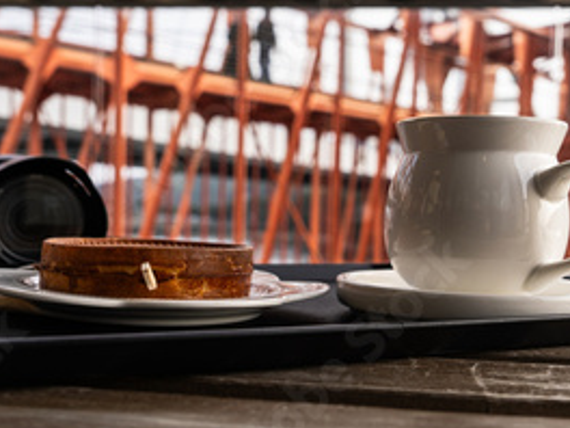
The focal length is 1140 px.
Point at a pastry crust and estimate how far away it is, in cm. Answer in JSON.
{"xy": [145, 269], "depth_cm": 48.1}
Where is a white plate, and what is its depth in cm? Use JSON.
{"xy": [147, 308], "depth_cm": 46.9}
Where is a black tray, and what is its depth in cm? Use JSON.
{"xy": [214, 346], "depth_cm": 45.5}
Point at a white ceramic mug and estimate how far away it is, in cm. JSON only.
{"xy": [491, 204], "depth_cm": 53.9}
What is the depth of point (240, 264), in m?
0.500
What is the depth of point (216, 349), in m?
0.456
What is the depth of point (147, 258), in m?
0.484
